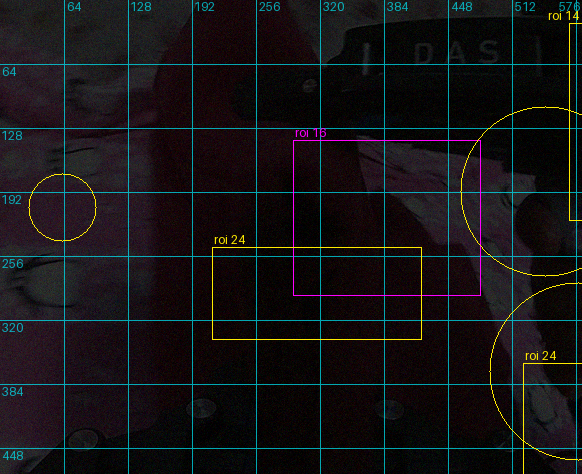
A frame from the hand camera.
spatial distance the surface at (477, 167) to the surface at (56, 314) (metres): 0.55
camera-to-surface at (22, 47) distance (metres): 0.26
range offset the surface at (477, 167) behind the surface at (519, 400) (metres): 0.24
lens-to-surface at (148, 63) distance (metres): 0.35
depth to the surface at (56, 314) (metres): 0.20
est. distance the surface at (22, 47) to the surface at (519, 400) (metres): 0.56
